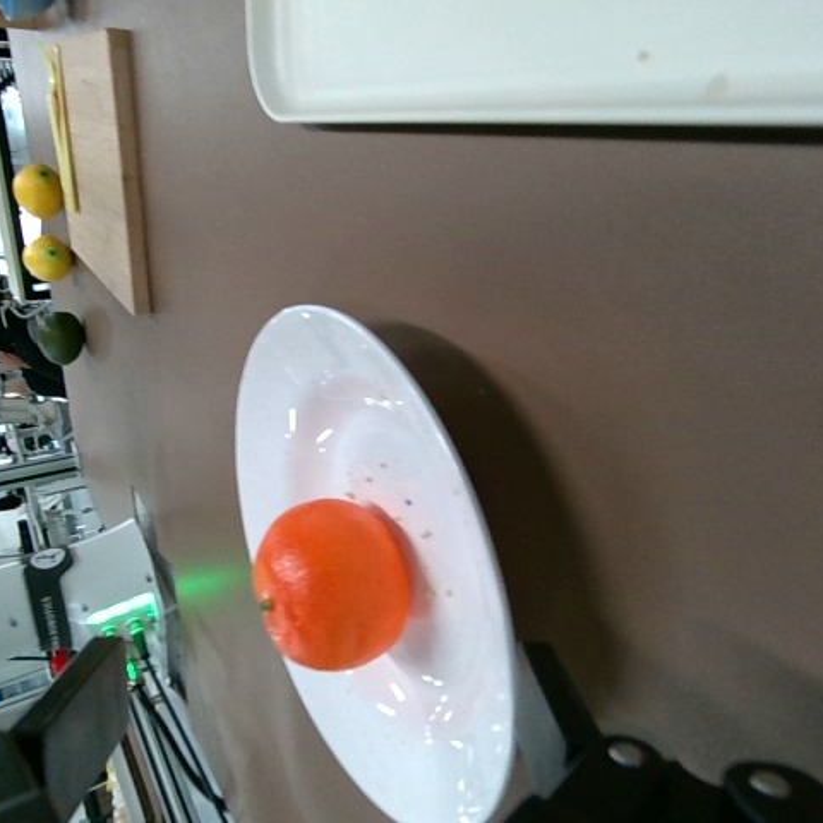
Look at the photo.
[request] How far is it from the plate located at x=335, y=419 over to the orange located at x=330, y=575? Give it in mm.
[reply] ~75 millimeters.
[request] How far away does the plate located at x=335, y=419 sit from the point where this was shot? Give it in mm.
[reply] ~310 millimeters.
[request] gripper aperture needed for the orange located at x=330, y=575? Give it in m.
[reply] ~0.065 meters.
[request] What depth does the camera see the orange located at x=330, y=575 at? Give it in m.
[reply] ~0.268 meters.
